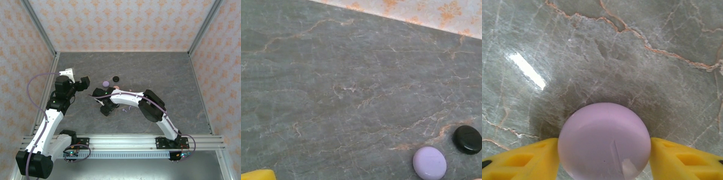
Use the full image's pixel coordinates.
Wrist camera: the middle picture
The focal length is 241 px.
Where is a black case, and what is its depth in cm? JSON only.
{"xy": [468, 139], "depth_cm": 38.1}
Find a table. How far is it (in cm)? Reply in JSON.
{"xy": [317, 99], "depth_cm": 37.0}
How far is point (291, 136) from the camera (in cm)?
32.5
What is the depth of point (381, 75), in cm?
43.5
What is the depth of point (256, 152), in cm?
30.1
